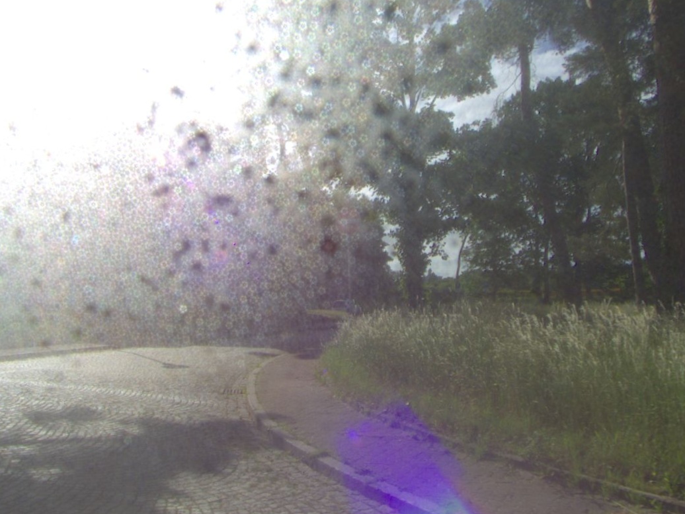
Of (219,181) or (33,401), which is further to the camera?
(219,181)

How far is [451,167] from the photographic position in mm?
16929

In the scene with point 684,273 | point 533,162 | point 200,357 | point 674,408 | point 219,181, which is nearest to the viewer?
point 674,408

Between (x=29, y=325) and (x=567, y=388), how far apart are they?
1902 cm

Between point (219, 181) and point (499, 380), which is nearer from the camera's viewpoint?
point (499, 380)

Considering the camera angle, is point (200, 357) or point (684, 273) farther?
point (200, 357)

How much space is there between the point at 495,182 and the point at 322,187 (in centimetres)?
680

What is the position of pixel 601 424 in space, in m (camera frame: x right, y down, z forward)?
(2.24, 1.41, 5.83)

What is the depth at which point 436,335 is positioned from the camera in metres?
10.2

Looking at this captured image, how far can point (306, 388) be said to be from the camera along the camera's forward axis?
34.3 feet

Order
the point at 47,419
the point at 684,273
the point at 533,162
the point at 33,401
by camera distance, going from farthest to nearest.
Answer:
the point at 533,162, the point at 684,273, the point at 33,401, the point at 47,419

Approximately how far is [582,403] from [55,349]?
635 inches

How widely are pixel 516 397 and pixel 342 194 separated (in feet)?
51.4

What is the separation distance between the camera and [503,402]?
22.3 ft

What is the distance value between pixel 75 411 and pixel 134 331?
15642 mm

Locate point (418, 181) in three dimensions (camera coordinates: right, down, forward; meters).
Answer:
(2.14, -2.06, 19.09)

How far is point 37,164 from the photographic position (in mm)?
39253

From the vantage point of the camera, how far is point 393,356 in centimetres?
940

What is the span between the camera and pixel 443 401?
290 inches

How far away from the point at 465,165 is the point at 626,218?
31.8 metres

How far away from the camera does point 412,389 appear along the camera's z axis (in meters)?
8.52

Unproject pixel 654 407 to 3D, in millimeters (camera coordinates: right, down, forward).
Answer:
(2623, 1236, 5745)

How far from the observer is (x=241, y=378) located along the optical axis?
1292cm
